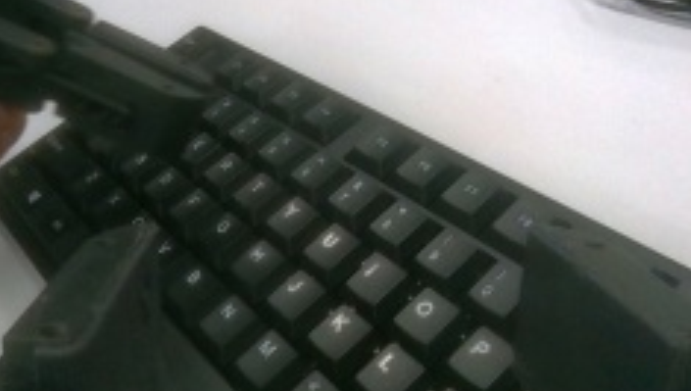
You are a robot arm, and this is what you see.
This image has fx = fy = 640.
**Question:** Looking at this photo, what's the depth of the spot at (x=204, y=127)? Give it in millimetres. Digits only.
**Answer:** 252

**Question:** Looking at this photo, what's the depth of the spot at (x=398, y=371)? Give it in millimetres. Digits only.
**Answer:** 163

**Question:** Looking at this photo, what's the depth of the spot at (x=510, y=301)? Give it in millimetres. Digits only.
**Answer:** 171

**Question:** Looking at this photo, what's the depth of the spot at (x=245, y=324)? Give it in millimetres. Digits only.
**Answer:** 181

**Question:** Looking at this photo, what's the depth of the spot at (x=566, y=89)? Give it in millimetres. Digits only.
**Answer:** 257

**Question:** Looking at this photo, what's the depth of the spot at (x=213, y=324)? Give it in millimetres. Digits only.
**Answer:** 183

